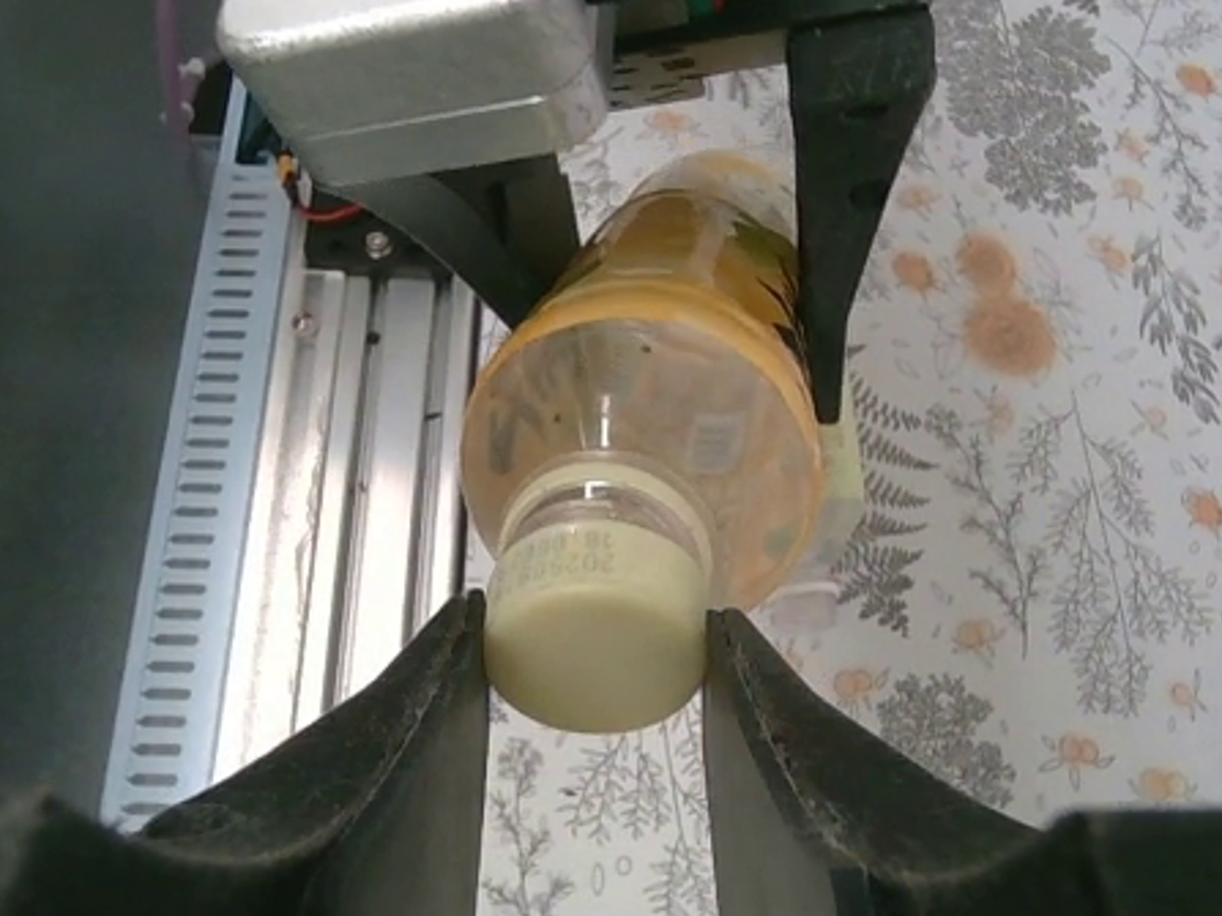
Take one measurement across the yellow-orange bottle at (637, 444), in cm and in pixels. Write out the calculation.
True size ≈ 5.9 cm
Opposite edges: (463, 465), (814, 424)
Size in pixels = √((814 − 463)² + (465 − 424)²) = 353 px
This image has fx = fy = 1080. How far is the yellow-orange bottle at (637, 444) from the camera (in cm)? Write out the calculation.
Distance = focal length × true size ÷ size in pixels = 1080 × 5.9 ÷ 353 = 18.1 cm
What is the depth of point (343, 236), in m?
0.505
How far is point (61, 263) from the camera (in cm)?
50.1
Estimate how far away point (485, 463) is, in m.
0.181
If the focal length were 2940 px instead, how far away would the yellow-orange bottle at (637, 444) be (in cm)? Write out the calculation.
Distance = focal length × true size ÷ size in pixels = 2940 × 5.9 ÷ 353 = 49.1 cm
